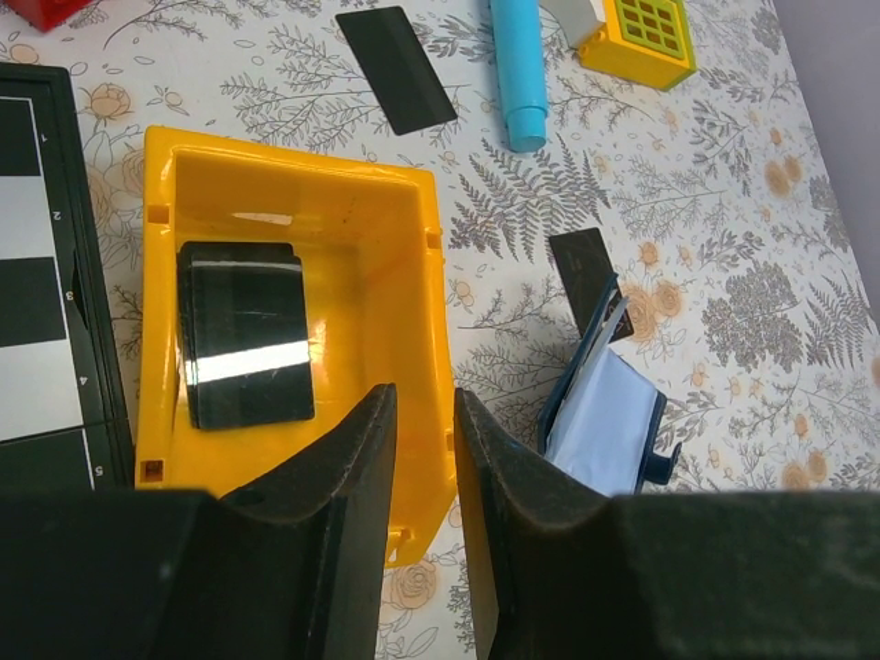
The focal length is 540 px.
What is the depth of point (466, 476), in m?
0.125
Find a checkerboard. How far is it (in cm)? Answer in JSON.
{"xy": [40, 275], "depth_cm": 21.6}
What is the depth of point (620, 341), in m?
0.394
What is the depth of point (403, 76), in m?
0.349
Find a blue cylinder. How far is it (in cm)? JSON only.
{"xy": [520, 69], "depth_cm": 36.3}
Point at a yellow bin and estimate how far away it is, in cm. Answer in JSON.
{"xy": [371, 222], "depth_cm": 27.0}
